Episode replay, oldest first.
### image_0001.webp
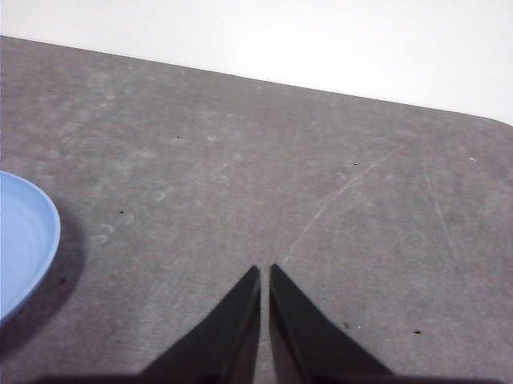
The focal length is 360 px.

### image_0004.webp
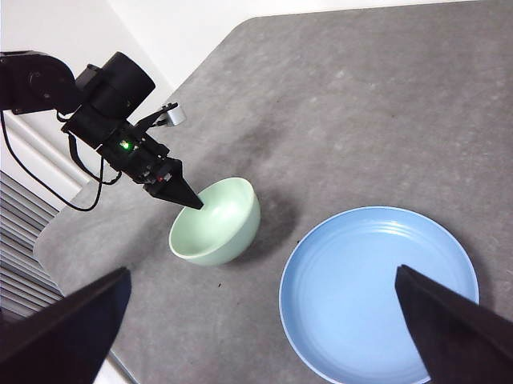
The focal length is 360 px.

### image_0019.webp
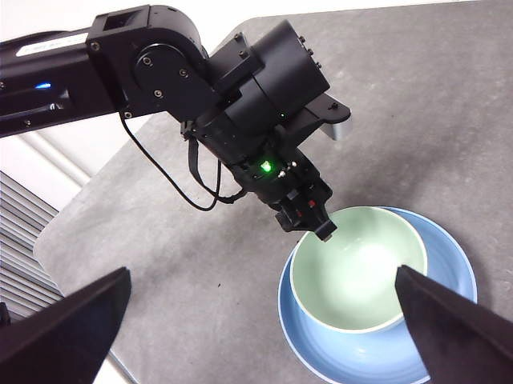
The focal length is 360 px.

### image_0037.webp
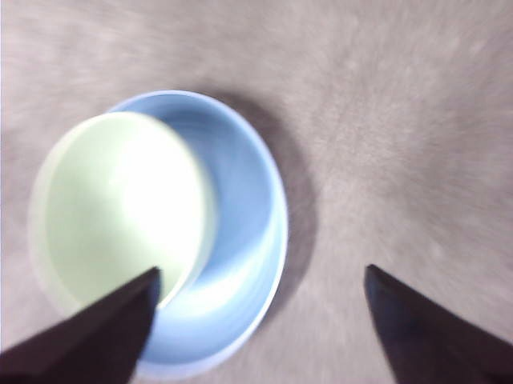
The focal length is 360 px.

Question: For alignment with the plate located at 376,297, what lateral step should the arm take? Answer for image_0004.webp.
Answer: 121mm to the right

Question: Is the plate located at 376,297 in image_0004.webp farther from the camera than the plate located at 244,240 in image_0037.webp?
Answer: yes

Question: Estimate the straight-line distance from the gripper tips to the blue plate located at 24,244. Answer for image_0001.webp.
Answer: about 219mm

